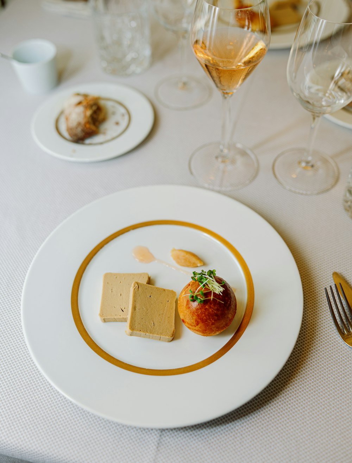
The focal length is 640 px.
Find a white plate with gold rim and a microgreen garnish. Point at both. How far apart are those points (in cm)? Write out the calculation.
White plate with gold rim: pixel (188, 356), depth ~ 59.7 cm
Microgreen garnish: pixel (205, 285), depth ~ 59.0 cm
Offset across the image ~ 6.8 cm
Depth offset = 59.7 - 59.0 = 0.7 cm
Straight-line distance = sqrt(offset across the image**2 + depth offset**2) = sqrt(6.8**2 + 0.7**2) = 6.8 cm
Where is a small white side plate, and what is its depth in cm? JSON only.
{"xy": [111, 131], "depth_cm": 83.5}
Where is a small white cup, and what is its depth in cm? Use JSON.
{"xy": [35, 65], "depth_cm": 87.9}
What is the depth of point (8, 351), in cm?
62.9
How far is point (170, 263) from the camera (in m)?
0.673
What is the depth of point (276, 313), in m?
0.621
